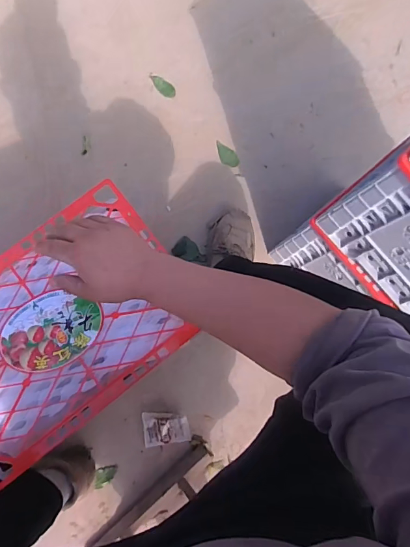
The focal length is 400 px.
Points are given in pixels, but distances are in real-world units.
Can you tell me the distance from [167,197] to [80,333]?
1.512ft

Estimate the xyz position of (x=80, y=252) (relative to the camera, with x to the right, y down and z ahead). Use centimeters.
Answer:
(-14.7, -2.3, 45.5)

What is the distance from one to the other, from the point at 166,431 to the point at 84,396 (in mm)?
304

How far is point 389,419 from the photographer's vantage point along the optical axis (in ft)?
0.980

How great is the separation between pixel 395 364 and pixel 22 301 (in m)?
0.498

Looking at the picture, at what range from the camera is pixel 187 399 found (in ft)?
2.889

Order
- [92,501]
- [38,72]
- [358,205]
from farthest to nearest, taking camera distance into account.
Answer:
[38,72]
[92,501]
[358,205]

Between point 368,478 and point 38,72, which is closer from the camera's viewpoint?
point 368,478

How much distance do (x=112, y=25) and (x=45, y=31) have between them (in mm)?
162

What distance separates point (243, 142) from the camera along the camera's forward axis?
1004 mm

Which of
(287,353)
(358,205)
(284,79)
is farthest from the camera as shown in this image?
(284,79)

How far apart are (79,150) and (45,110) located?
0.118m

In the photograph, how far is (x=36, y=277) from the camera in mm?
595

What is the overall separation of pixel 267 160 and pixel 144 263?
0.656m

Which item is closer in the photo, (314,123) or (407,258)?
(407,258)

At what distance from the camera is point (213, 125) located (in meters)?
0.999

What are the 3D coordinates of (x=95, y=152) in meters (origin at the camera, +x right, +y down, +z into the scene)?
(-0.257, -0.277, 0.918)

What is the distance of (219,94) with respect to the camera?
39.80 inches

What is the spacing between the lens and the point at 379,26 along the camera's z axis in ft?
3.719

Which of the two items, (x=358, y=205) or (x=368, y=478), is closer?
(x=368, y=478)

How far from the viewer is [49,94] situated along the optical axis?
0.910m

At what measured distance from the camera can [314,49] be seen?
107.9 centimetres

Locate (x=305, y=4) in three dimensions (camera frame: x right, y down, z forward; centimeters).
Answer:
(24.7, -68.1, 110.4)
